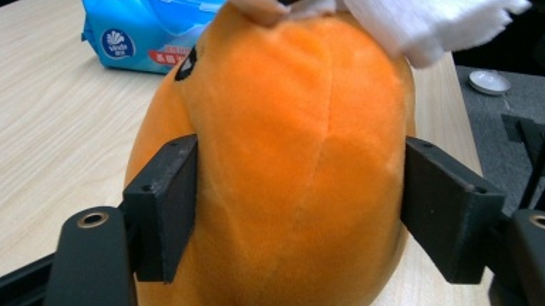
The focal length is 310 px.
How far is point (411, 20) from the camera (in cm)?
9.3
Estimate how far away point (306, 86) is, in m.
0.075
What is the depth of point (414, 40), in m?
0.090
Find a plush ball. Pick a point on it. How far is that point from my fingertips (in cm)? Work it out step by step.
Where the fingertips would meet: at (295, 155), depth ≈ 11.4 cm
Plush ball: at (288, 93), depth ≈ 7.5 cm
Ahead = object depth - fingertip depth = 7.5 - 11.4 = -3.9 cm
Right of the fingertips ≈ -0.5 cm
Down from the fingertips ≈ -1.8 cm
Straight-line distance = √(ahead² + right² + down²) = √((-3.9)² + (-0.5)² + (-1.8)²) = 4.3 cm
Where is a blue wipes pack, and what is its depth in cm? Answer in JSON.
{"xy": [150, 14], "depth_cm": 26.2}
